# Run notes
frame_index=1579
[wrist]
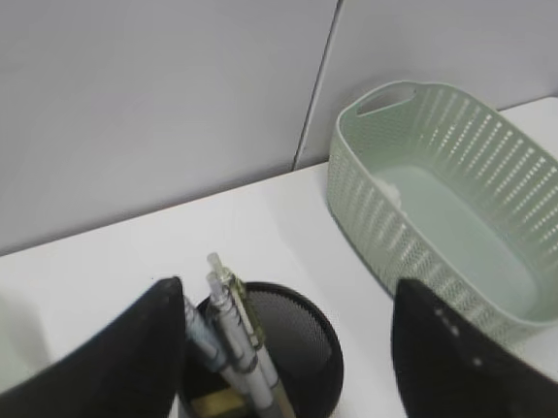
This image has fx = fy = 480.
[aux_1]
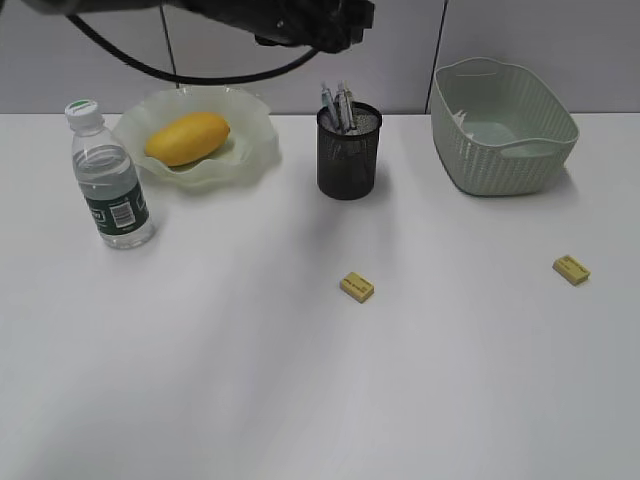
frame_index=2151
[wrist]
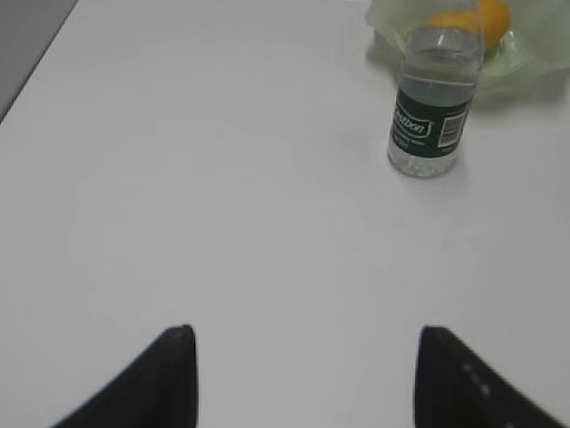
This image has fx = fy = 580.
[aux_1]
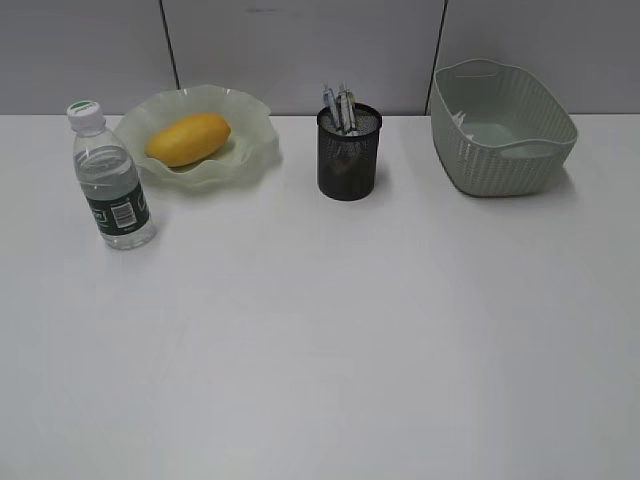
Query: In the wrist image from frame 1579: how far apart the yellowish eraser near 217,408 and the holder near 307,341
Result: about 6.0 cm
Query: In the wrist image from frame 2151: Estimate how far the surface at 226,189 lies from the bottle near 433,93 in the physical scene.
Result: about 18.1 cm
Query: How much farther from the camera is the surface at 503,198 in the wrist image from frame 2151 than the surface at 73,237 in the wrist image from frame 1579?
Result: 10.1 cm
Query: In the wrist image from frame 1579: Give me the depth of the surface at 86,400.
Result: about 7.0 cm
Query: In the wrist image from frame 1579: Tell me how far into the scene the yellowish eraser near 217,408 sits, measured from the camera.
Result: about 26.8 cm
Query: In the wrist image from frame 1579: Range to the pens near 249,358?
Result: about 25.5 cm
